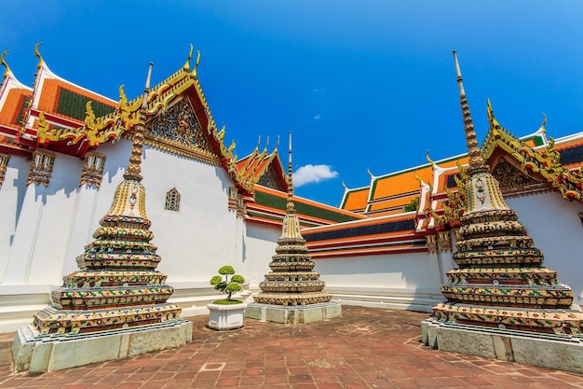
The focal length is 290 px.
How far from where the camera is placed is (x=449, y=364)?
3.73 meters

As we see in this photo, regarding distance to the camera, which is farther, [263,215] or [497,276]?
[263,215]

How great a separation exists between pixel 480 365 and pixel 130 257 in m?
5.37

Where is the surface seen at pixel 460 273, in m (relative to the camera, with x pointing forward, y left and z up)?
(4.65, -2.72, -1.28)

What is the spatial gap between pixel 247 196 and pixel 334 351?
7.36m

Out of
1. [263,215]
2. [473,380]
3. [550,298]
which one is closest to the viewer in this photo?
[473,380]

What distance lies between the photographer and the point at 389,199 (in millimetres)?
21922

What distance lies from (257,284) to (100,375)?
844cm

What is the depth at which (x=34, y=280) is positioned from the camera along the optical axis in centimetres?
639

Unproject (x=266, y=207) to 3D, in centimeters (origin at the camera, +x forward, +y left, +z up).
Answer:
(1341, 115, -61)

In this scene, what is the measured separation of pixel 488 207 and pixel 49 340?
676 centimetres

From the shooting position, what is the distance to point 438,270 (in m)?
9.01

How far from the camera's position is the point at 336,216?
19062 millimetres

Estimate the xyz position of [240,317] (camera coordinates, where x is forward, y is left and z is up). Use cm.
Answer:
(644, 113, -274)

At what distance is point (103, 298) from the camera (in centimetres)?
437

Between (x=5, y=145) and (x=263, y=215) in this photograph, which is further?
(x=263, y=215)

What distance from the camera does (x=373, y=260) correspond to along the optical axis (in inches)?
431

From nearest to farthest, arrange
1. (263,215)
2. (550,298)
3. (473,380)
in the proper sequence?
1. (473,380)
2. (550,298)
3. (263,215)

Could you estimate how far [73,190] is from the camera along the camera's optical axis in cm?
737

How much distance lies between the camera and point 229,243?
981 centimetres

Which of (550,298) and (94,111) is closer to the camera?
(550,298)

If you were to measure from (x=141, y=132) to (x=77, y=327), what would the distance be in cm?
366

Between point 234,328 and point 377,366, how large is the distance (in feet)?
11.6
